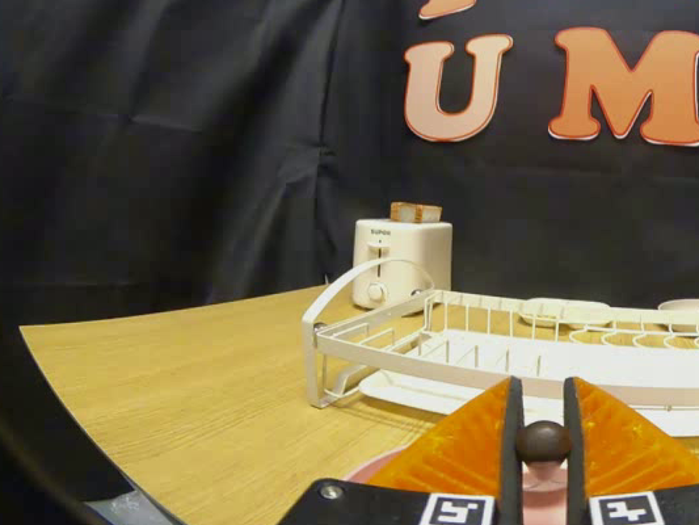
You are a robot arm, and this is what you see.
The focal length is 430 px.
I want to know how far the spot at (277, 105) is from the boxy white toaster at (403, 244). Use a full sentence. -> Taking depth into account, the spot at (277, 105) and the boxy white toaster at (403, 244) are 26.1 inches apart.
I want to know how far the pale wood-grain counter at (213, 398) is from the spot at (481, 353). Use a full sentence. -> Taking depth into account, the pale wood-grain counter at (213, 398) and the spot at (481, 353) are 11.6 inches apart.
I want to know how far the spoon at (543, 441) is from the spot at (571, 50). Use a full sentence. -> Taking depth into account, the spoon at (543, 441) and the spot at (571, 50) are 39.1 inches apart.
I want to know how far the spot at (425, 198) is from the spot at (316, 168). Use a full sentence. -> Taking depth into account, the spot at (425, 198) and the spot at (316, 168) are 13.8 inches apart.
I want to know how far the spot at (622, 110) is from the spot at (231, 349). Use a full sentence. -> Taking depth into account, the spot at (622, 110) and the spot at (231, 349) are 34.7 inches apart.
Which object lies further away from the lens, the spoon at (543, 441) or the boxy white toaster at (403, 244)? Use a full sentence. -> Of the spoon at (543, 441) and the boxy white toaster at (403, 244), the one with the larger depth is the boxy white toaster.
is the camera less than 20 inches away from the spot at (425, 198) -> No.
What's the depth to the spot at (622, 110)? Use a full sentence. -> The distance between the lens and the spot at (622, 110) is 27.9 inches.
